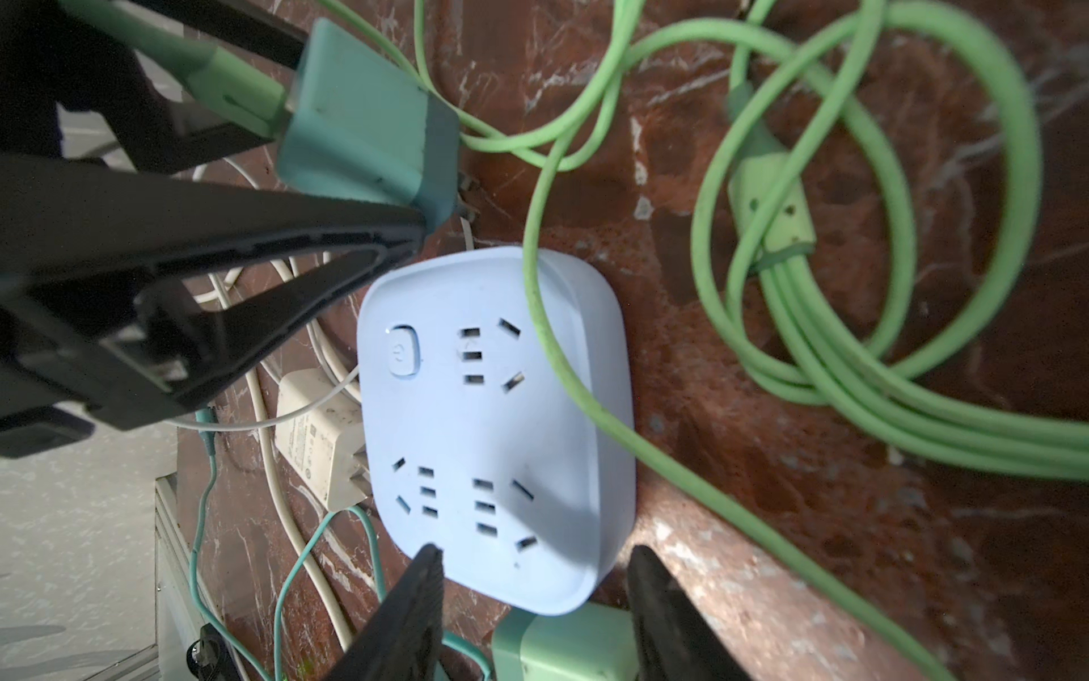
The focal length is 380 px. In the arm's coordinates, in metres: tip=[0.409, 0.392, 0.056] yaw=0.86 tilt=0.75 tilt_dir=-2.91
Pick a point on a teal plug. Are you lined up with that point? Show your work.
Teal plug: at (358, 117)
Where the gripper would land if lowered straight down: (549, 542)
Gap right in the image: about -0.043 m
Gap up in the image: about 0.105 m
Image right, in the arm's axes = (cos(yaw), sin(yaw)) = (cos(0.86), sin(0.86)) = (0.652, 0.758)
Image up, in the arm's axes = (-sin(yaw), cos(yaw)) = (-0.758, 0.652)
Move = gap right * image right + gap up * image up = -0.043 * (0.652, 0.758) + 0.105 * (-0.758, 0.652) = (-0.108, 0.036) m
Goal = tip + move = (0.409, 0.392) + (-0.108, 0.036) = (0.301, 0.428) m
Length of the move = sqrt((-0.108)^2 + 0.036^2) = 0.114 m
Lined up (within 0.02 m)? 0.114 >= 0.02, so no
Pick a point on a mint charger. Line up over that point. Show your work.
Mint charger: at (566, 645)
Where the gripper would land if lowered straight down: (549, 542)
Gap right in the image: about -0.001 m
Gap up in the image: about -0.033 m
Image right, in the arm's axes = (cos(yaw), sin(yaw)) = (cos(0.86), sin(0.86)) = (0.652, 0.758)
Image up, in the arm's axes = (-sin(yaw), cos(yaw)) = (-0.758, 0.652)
Move = gap right * image right + gap up * image up = -0.001 * (0.652, 0.758) + (-0.033) * (-0.758, 0.652) = (0.024, -0.022) m
Goal = tip + move = (0.409, 0.392) + (0.024, -0.022) = (0.433, 0.370) m
Length of the move = sqrt(0.024^2 + (-0.022)^2) = 0.033 m
Already lined up (within 0.02 m)? 0.033 >= 0.02, so no
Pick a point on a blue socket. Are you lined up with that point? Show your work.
Blue socket: at (488, 424)
Where the gripper would land if lowered straight down: (549, 542)
Gap right in the image: about -0.020 m
Gap up in the image: about 0.028 m
Image right, in the arm's axes = (cos(yaw), sin(yaw)) = (cos(0.86), sin(0.86)) = (0.652, 0.758)
Image up, in the arm's axes = (-sin(yaw), cos(yaw)) = (-0.758, 0.652)
Move = gap right * image right + gap up * image up = -0.020 * (0.652, 0.758) + 0.028 * (-0.758, 0.652) = (-0.034, 0.003) m
Goal = tip + move = (0.409, 0.392) + (-0.034, 0.003) = (0.375, 0.395) m
Length of the move = sqrt((-0.034)^2 + 0.003^2) = 0.034 m
Lined up (within 0.02 m)? 0.034 >= 0.02, so no
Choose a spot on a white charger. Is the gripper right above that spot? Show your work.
White charger: at (317, 424)
Where the gripper would land if lowered straight down: (549, 542)
Gap right in the image: about -0.135 m
Gap up in the image: about 0.009 m
Image right, in the arm's axes = (cos(yaw), sin(yaw)) = (cos(0.86), sin(0.86)) = (0.652, 0.758)
Image up, in the arm's axes = (-sin(yaw), cos(yaw)) = (-0.758, 0.652)
Move = gap right * image right + gap up * image up = -0.135 * (0.652, 0.758) + 0.009 * (-0.758, 0.652) = (-0.095, -0.096) m
Goal = tip + move = (0.409, 0.392) + (-0.095, -0.096) = (0.314, 0.296) m
Length of the move = sqrt((-0.095)^2 + (-0.096)^2) = 0.135 m
Lined up (within 0.02 m)? 0.135 >= 0.02, so no
